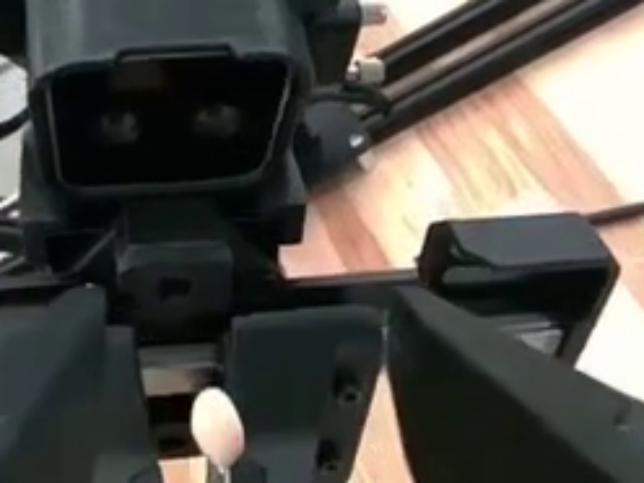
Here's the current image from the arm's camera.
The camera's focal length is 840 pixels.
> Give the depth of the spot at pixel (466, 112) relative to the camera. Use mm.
618
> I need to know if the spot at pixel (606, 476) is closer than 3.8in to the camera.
yes
